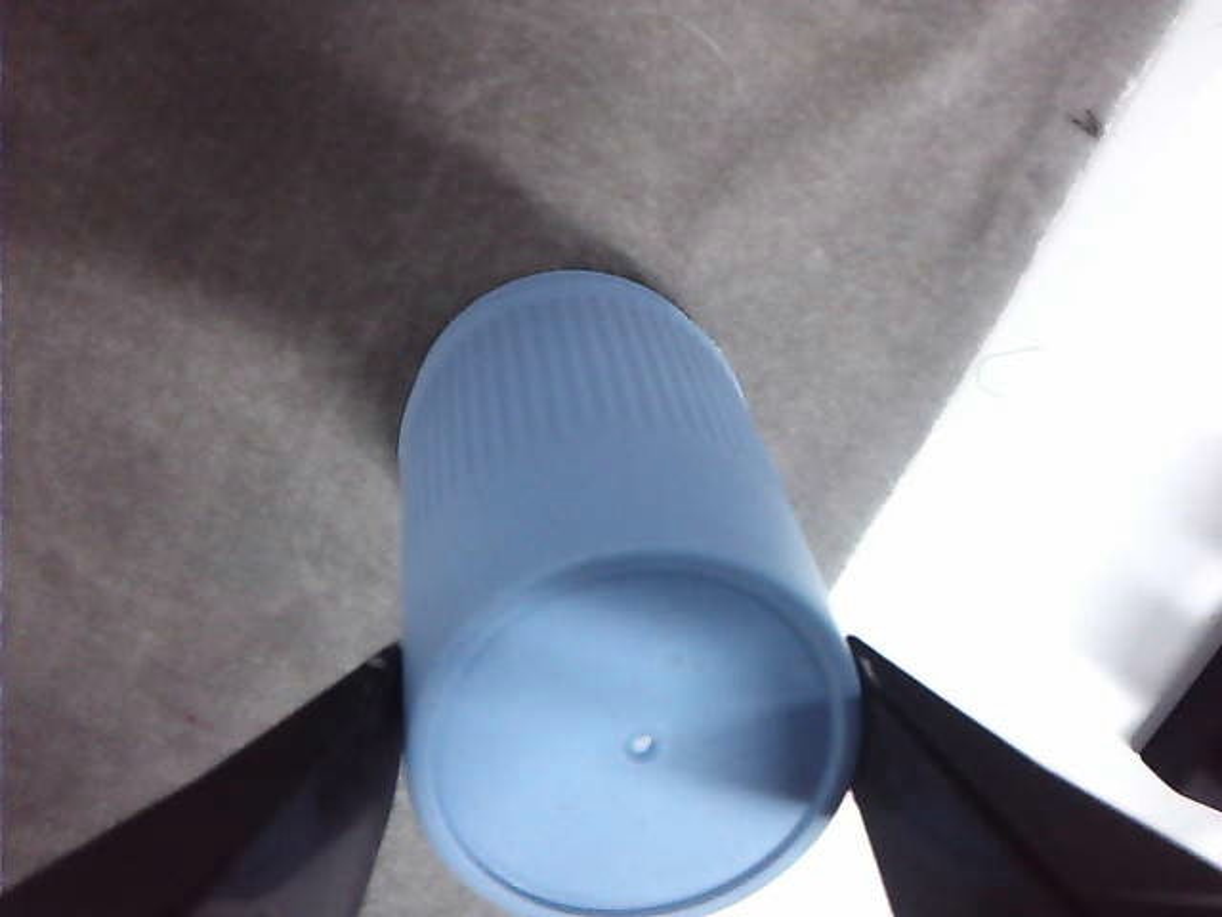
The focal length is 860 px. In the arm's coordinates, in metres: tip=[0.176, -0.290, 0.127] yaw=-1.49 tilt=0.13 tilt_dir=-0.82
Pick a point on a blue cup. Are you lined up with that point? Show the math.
Blue cup: pixel (634, 679)
Where the gripper would land: (632, 667)
Offset right in the picture ≈ -0.001 m
Offset up in the picture ≈ 0.009 m
Picture right, in the arm's axes = (cos(yaw), sin(yaw)) = (cos(-1.49), sin(-1.49)) = (0.081, -0.997)
Picture up, in the arm's axes = (-sin(yaw), cos(yaw)) = (0.997, 0.081)
Move = offset right · picture right + offset up · picture up = -0.001 · (0.081, -0.997) + 0.009 · (0.997, 0.081) = (0.009, 0.002) m
New position = tip + move = (0.176, -0.290) + (0.009, 0.002) = (0.185, -0.288) m
Distance to move = √(0.009² + 0.002²) = 0.009 m
Lined up (within 0.02 m)? 0.009 < 0.02, so yes
